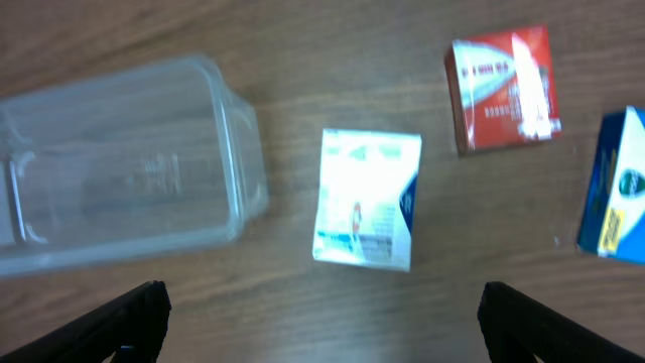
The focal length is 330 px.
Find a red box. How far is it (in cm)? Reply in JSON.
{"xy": [498, 64], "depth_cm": 25.6}
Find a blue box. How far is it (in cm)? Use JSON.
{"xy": [612, 228], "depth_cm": 24.5}
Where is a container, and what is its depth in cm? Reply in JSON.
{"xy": [133, 182], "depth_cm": 34.4}
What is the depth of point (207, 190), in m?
0.33
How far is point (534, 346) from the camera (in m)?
0.07
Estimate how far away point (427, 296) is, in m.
0.30
